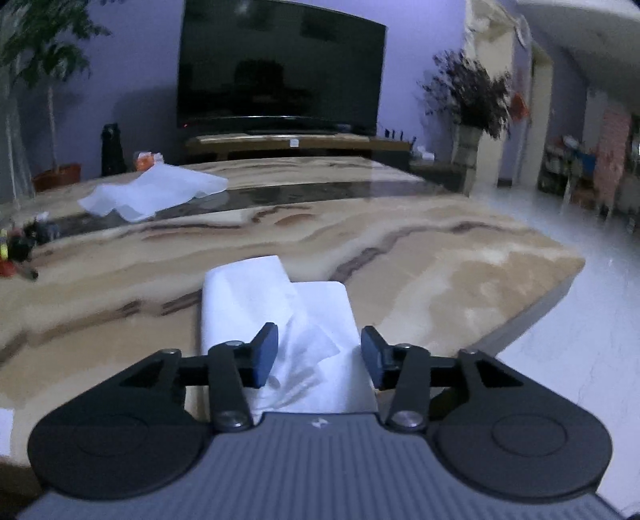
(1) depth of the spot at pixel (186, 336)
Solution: 169 mm
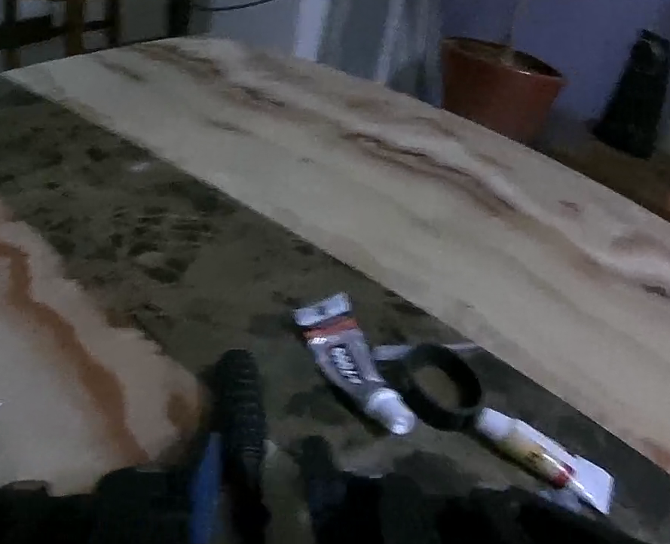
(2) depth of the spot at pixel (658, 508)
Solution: 177 mm
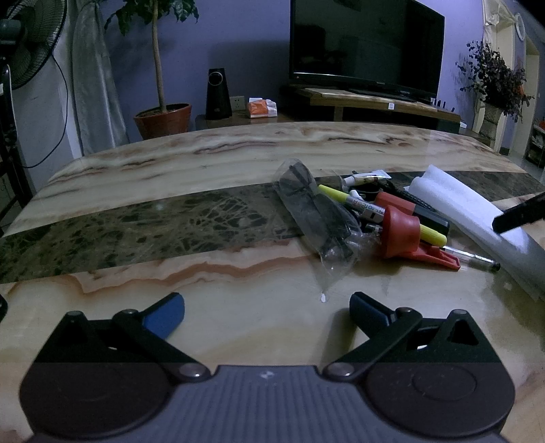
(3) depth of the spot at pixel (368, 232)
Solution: 203 mm
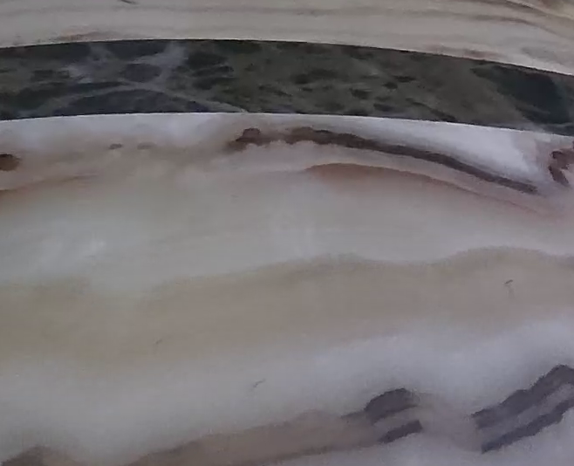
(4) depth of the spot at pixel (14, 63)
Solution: 346 mm
